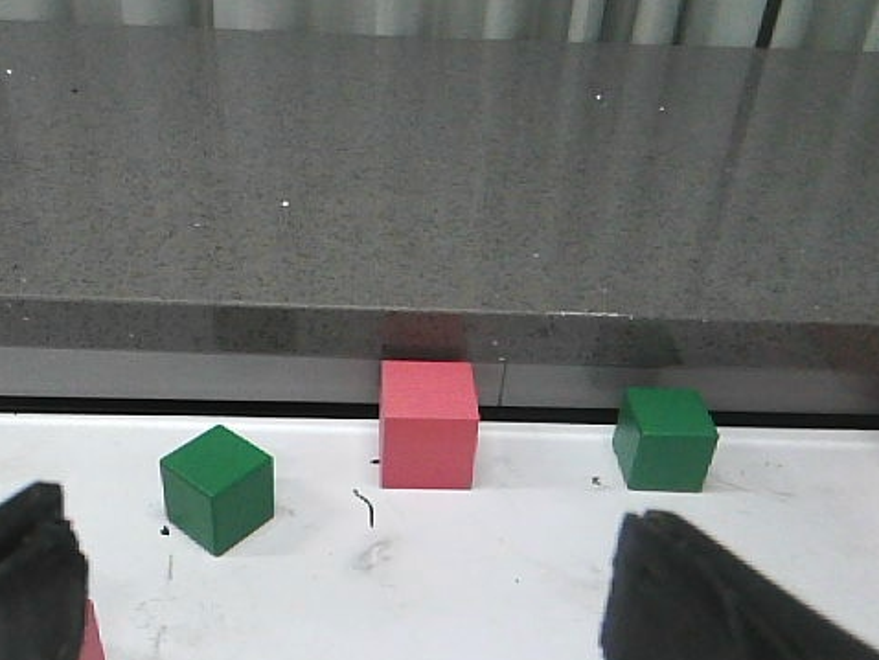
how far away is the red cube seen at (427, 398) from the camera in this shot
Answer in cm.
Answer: 56.5 cm from the camera.
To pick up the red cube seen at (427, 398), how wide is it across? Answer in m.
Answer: I'd put it at 0.058 m.
